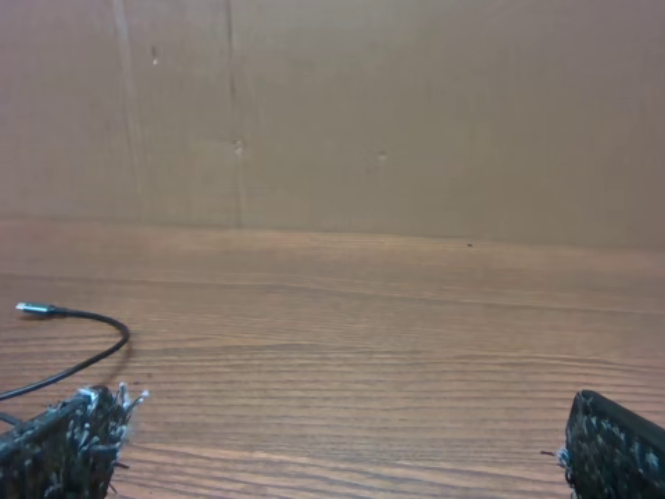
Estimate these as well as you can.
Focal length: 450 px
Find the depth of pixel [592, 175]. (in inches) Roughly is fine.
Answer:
around 23 inches
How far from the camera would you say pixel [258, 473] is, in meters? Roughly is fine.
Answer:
around 0.29 meters
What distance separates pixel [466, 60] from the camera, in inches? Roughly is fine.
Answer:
around 21 inches
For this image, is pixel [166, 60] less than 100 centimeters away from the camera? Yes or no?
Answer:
yes
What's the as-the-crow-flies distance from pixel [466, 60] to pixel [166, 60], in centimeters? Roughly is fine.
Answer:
around 37 centimeters
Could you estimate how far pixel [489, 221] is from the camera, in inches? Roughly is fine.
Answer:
around 24 inches
